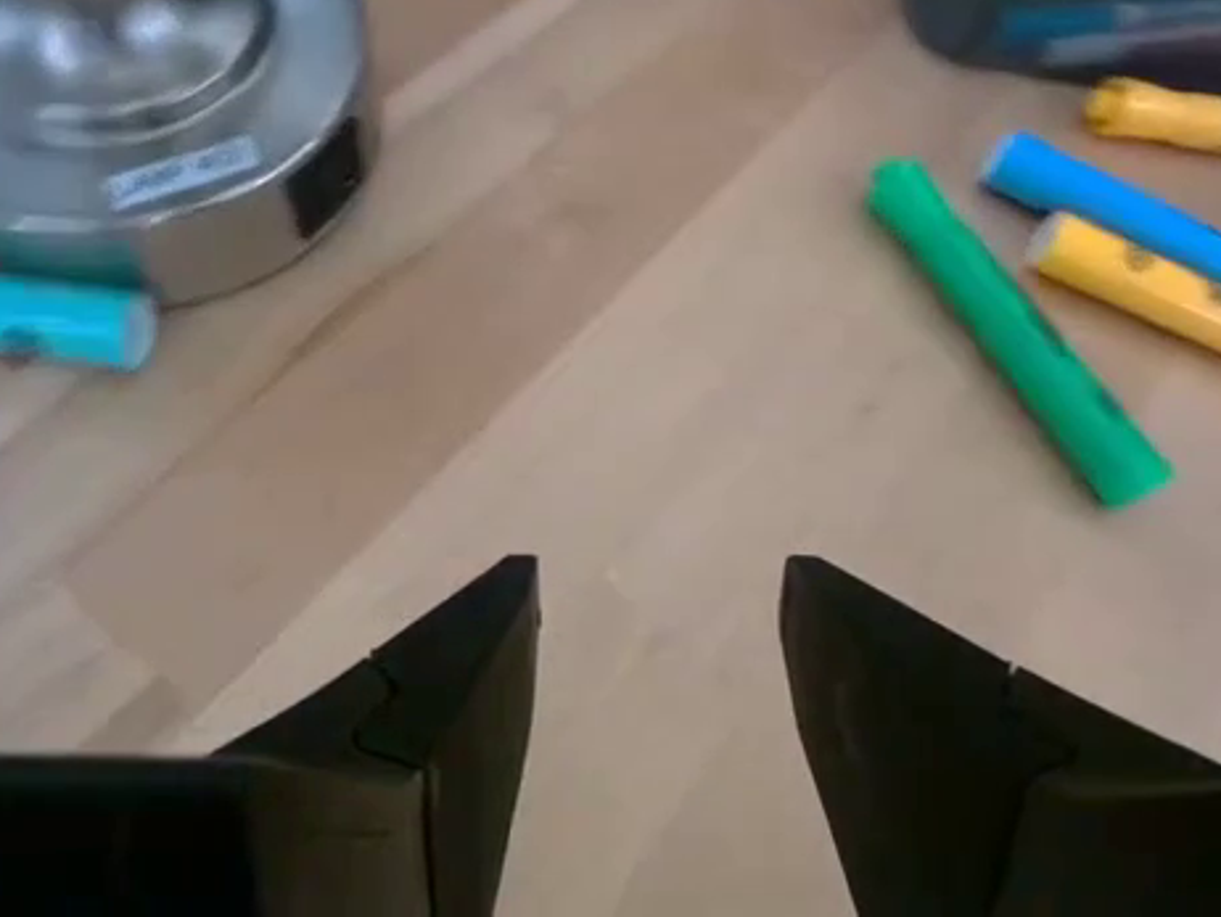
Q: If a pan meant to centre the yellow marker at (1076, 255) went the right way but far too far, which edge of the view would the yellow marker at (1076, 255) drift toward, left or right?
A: left
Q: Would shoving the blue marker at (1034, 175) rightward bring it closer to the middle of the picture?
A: no
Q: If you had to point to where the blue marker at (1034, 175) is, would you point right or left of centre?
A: right
